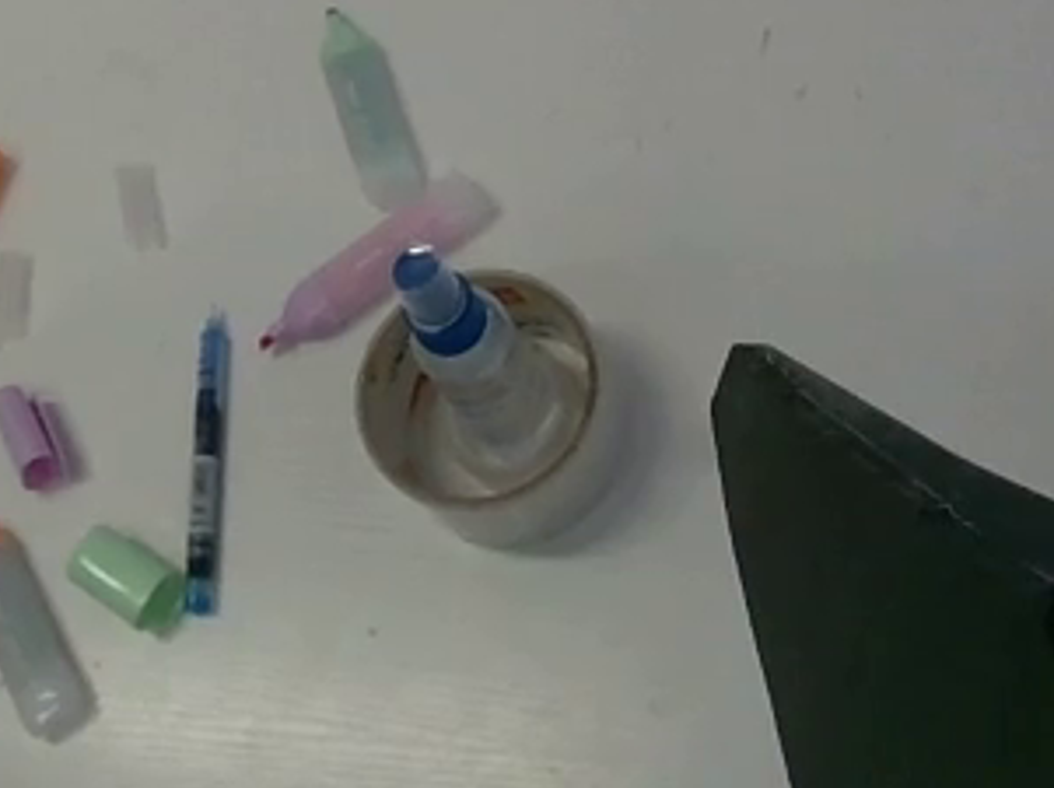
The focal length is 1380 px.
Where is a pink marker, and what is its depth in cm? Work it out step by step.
Position in the image: (453, 208)
Edge pixels: (263, 348), (481, 189)
Size in the image = sqrt((481 - 263)^2 + (348 - 189)^2) = 270 px
Physical size: about 10.5 cm
Distance = focal length * physical size / size in the image = 1380 * 10.5 / 270 = 53.7 cm
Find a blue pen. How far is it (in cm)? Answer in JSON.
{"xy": [204, 537], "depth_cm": 50.7}
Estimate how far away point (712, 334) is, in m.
0.484
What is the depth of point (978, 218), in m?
0.470
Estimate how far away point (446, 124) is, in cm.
56.3
